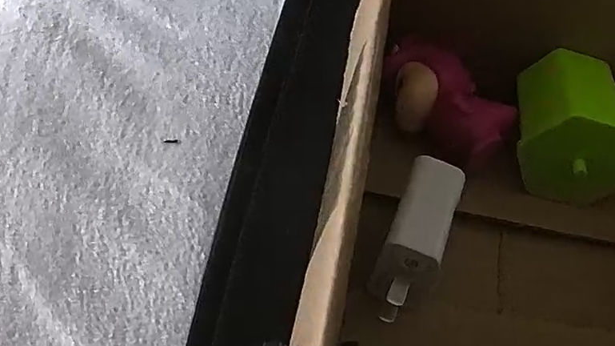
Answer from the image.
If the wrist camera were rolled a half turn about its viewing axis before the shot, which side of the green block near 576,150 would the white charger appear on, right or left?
right
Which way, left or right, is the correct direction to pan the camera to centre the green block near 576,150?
right
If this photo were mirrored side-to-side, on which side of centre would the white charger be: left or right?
left
